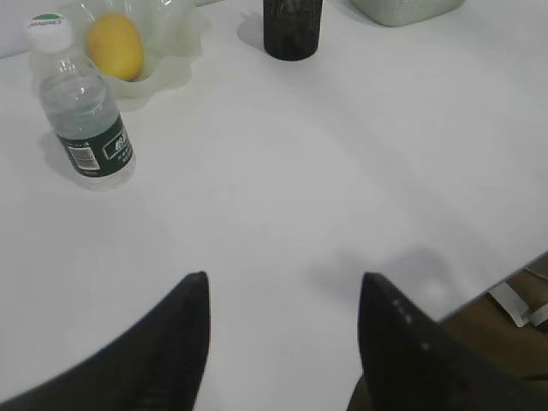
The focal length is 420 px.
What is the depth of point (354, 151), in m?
0.475
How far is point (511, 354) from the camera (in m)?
1.063
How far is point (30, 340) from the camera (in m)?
0.343
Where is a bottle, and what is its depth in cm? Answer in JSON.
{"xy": [79, 104], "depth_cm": 35.9}
